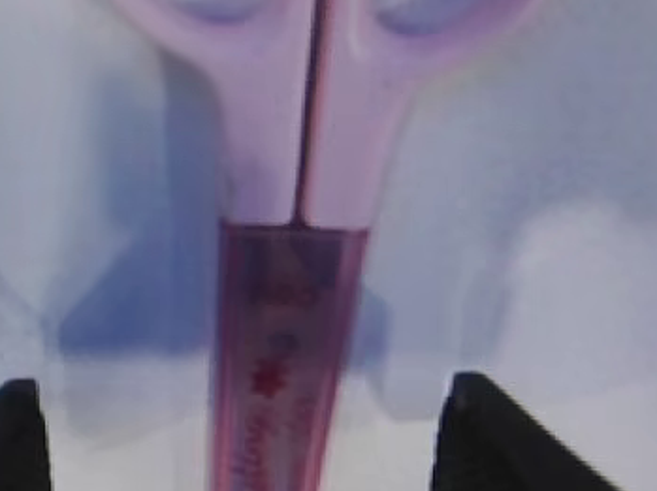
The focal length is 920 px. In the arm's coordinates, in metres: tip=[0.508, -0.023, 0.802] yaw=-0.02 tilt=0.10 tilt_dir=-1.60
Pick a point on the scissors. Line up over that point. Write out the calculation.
Scissors: pixel (317, 74)
Where the gripper would land: (240, 396)
Error right in the image ~ 0.009 m
Error up in the image ~ 0.042 m
Image right, in the arm's axes = (cos(yaw), sin(yaw)) = (cos(-0.02), sin(-0.02)) = (1.000, -0.020)
Image up, in the arm's axes = (-sin(yaw), cos(yaw)) = (0.020, 1.000)
Move = error right * image right + error up * image up = 0.009 * (1.000, -0.020) + 0.042 * (0.020, 1.000) = (0.010, 0.042) m
Target = tip + move = (0.508, -0.023) + (0.010, 0.042) = (0.518, 0.019) m
Distance to move = sqrt(0.010**2 + 0.042**2) = 0.043 m
Lined up before the move (within 0.02 m)? 0.043 >= 0.02, so no
